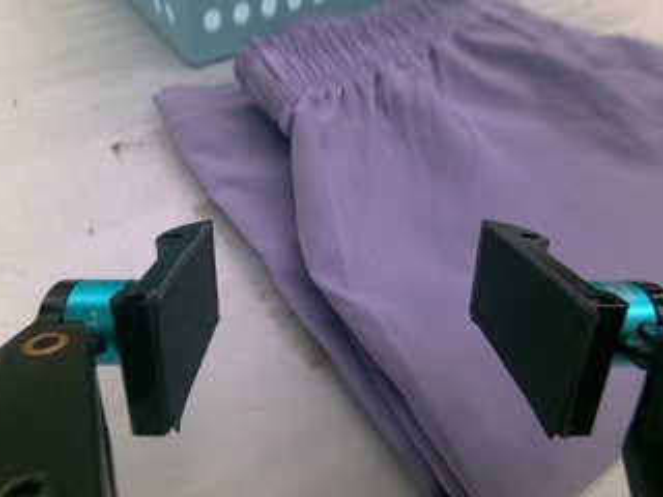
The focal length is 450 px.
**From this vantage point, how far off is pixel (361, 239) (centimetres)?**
15.8 centimetres

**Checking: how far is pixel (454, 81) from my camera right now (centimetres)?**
19.7 centimetres

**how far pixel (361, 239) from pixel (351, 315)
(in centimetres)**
3.6 centimetres

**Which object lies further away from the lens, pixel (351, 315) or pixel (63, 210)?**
pixel (63, 210)

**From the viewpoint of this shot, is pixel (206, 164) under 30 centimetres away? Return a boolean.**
true

